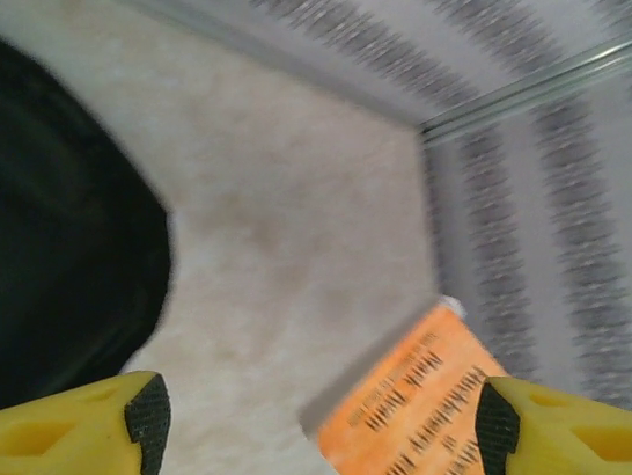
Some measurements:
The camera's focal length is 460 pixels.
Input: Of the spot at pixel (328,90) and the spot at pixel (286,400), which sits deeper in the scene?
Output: The spot at pixel (328,90) is the farther one.
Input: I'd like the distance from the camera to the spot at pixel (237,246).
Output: About 47.8 centimetres from the camera.
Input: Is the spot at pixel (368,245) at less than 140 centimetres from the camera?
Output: Yes.
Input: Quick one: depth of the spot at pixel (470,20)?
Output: I'd estimate 56.8 centimetres.
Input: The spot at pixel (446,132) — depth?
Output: The depth is 81.6 centimetres.
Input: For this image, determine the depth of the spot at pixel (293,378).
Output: Somewhere near 49.5 centimetres.
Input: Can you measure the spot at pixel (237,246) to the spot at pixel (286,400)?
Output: Somewhere around 17.0 centimetres.
